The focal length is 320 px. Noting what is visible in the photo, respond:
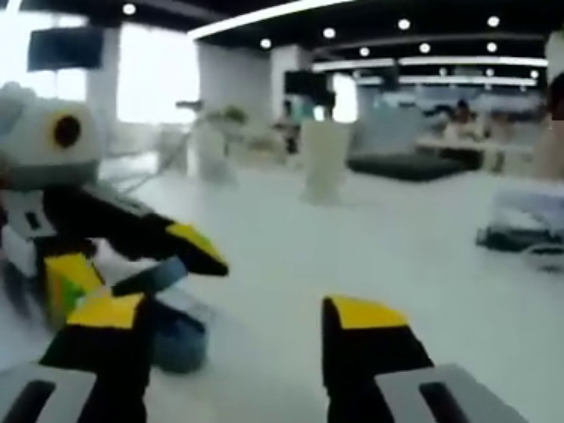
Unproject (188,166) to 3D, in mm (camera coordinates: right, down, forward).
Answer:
(-211, -101, 700)

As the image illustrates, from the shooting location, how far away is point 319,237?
351 millimetres

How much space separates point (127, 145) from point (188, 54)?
1989mm

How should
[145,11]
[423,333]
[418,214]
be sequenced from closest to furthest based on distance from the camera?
[423,333]
[418,214]
[145,11]

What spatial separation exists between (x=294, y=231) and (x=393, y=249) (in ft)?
0.380

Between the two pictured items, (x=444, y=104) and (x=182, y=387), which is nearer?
(x=182, y=387)

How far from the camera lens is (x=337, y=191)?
51.0cm

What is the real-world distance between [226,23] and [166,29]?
1048mm

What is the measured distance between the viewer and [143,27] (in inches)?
163.25

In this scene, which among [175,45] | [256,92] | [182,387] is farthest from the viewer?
[256,92]

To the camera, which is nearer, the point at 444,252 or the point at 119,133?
the point at 444,252

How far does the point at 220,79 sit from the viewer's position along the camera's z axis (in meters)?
5.474

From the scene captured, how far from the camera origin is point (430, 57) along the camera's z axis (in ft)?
16.270

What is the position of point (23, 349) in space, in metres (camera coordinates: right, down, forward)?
(-0.135, 0.086, 0.122)

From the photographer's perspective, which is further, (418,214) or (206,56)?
(206,56)

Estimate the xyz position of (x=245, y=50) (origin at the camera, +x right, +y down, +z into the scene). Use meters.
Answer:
(-0.657, -3.193, 5.788)

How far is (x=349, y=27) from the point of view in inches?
202.29

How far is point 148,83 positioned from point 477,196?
5.021m

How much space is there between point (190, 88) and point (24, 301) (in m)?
5.527

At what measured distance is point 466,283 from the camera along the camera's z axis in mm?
232

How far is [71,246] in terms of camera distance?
14.0cm

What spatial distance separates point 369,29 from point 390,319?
20.145 feet

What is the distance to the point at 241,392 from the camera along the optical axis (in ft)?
0.441
